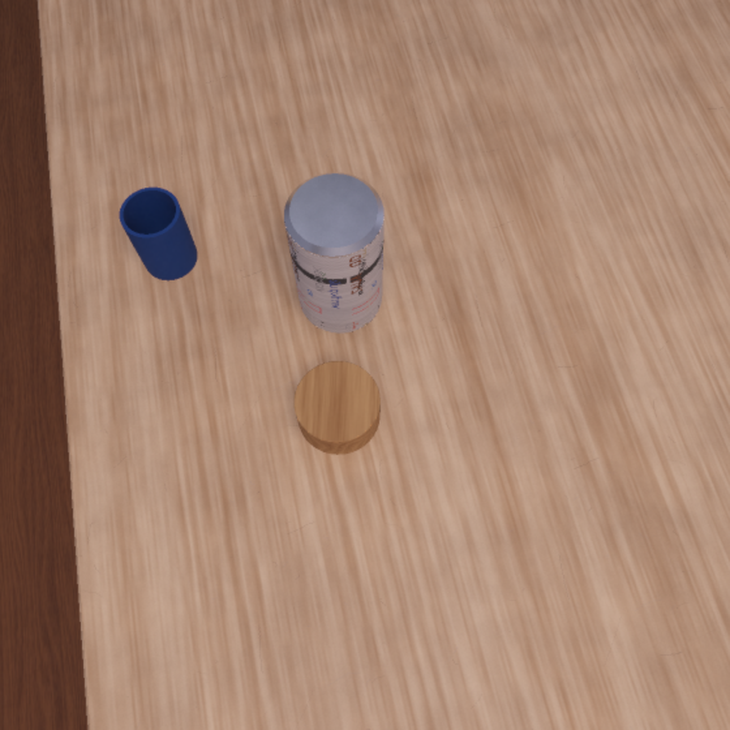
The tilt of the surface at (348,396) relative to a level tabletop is 0°.
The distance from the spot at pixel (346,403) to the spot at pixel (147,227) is 0.223 m.
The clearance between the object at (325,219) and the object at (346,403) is 0.035 m.
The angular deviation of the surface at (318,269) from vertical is 0°.
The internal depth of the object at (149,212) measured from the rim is 0.058 m.
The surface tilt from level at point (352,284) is 90°.
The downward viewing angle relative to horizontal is 67°.
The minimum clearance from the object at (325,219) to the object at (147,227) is 0.091 m.
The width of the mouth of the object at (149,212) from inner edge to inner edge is 0.039 m.
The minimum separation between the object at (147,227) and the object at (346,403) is 0.144 m.
